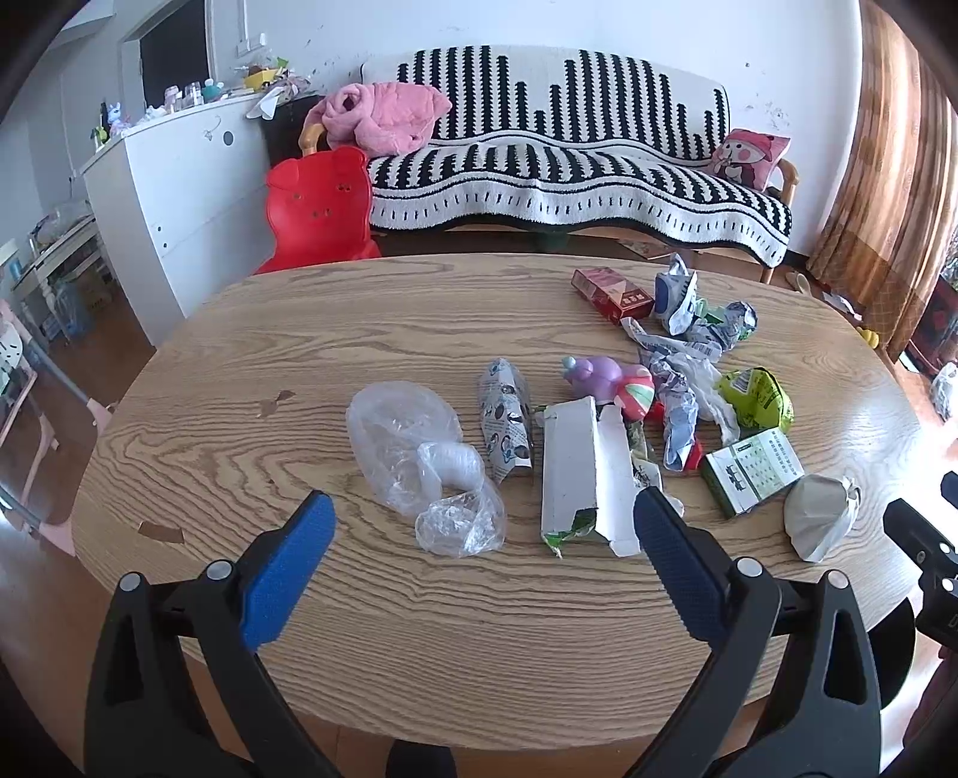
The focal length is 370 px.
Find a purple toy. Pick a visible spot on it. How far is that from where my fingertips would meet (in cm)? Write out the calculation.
Where the fingertips would meet: at (479, 484), depth ≈ 13.1 cm
Purple toy: at (597, 376), depth ≈ 25.7 cm
Ahead = object depth - fingertip depth = 25.7 - 13.1 = 12.6 cm
Right of the fingertips ≈ 8.5 cm
Down from the fingertips ≈ -4.3 cm
Distance = √(ahead² + right² + down²) = √(12.6² + 8.5² + (-4.3)²) = 15.8 cm
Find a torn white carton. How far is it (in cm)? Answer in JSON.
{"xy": [590, 490], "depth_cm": 20.6}
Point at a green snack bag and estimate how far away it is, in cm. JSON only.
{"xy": [763, 406], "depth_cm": 24.3}
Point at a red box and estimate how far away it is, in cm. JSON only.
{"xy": [617, 298], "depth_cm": 37.5}
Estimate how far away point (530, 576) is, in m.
0.21
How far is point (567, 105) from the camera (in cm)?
111.1
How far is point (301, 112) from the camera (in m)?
1.10
